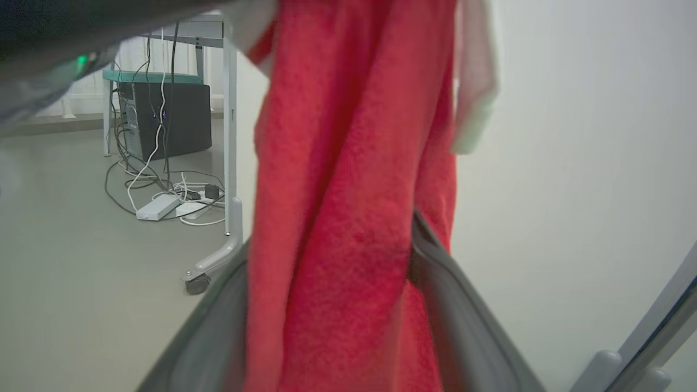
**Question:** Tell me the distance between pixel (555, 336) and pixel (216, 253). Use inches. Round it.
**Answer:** Roughly 35 in in a straight line.

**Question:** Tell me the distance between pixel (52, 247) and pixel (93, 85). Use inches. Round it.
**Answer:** Roughly 78 in in a straight line.

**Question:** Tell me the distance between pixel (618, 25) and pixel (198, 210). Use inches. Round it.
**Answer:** Roughly 54 in in a straight line.

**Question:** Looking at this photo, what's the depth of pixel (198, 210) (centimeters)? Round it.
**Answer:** About 117 cm from the camera.

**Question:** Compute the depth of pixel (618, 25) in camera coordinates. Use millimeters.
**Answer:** Maybe 349 mm.

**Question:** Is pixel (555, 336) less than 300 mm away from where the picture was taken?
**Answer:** no

